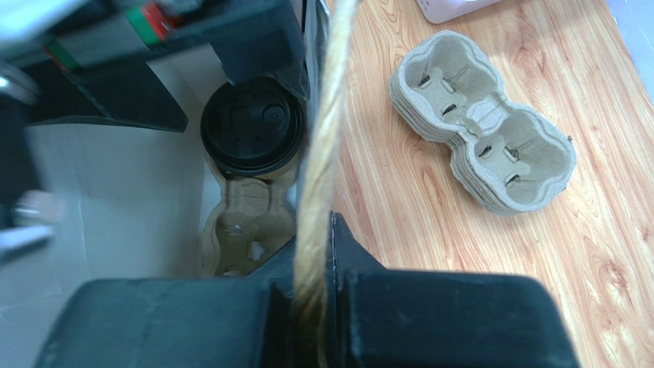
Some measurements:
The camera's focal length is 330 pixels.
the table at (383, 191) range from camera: 403 mm
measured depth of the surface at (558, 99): 444 mm
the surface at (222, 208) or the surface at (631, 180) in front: the surface at (222, 208)
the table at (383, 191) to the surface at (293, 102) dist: 185 mm
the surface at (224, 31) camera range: 86 mm
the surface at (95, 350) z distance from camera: 30 mm
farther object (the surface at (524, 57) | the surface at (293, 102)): the surface at (524, 57)
